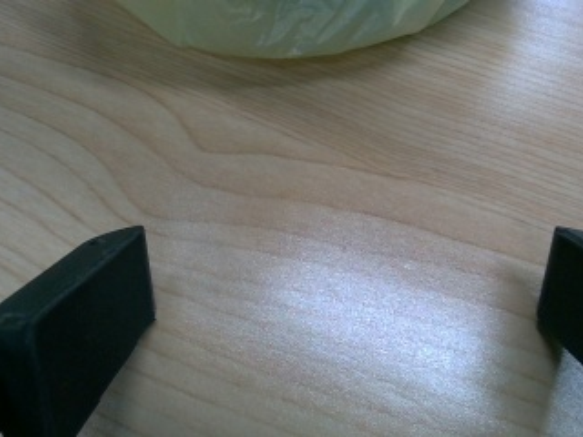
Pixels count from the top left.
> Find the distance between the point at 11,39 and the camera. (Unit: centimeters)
14.5
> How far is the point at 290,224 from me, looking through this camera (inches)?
4.2
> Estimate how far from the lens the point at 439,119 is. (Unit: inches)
4.8
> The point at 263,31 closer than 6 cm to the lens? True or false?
False.
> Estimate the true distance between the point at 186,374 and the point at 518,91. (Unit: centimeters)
12.9
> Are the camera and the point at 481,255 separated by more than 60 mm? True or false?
True.
